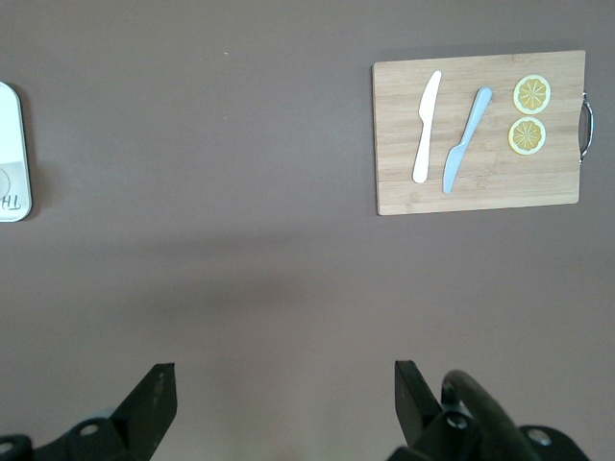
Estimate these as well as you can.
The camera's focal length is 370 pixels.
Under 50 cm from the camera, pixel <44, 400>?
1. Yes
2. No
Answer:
2. No
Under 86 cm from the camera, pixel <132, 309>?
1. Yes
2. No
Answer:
1. Yes
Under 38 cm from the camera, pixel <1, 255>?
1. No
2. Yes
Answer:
1. No
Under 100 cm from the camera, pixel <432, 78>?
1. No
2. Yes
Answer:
2. Yes
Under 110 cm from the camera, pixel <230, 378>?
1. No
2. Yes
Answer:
2. Yes
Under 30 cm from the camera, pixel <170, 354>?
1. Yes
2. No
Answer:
2. No
